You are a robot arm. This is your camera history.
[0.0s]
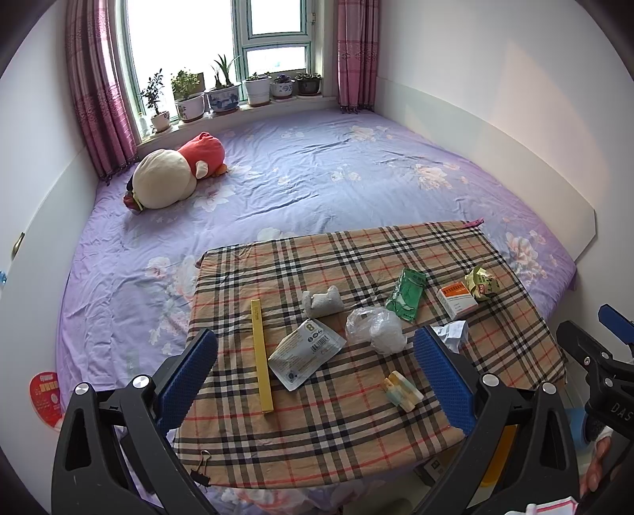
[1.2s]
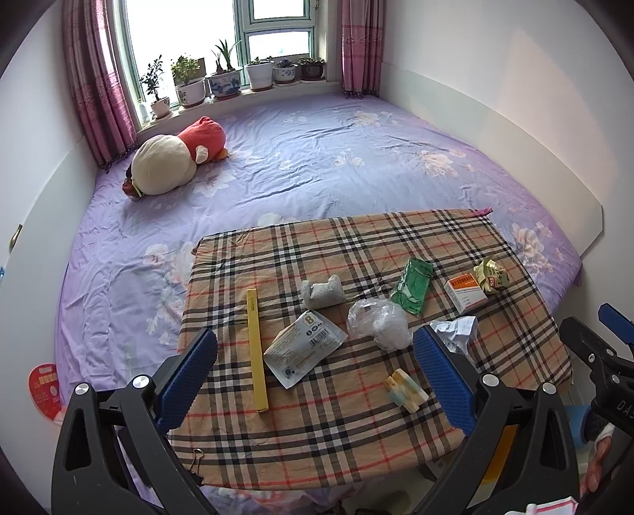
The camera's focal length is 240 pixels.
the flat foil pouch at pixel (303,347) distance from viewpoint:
25.6 cm
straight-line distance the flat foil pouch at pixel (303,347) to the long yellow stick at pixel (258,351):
5.1 cm
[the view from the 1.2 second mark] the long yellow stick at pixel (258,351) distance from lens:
25.3 cm
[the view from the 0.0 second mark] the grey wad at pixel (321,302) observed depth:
31.0 cm
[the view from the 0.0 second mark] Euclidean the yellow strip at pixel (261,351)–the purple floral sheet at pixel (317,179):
89.9 cm
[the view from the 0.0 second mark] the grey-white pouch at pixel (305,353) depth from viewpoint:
27.3 cm
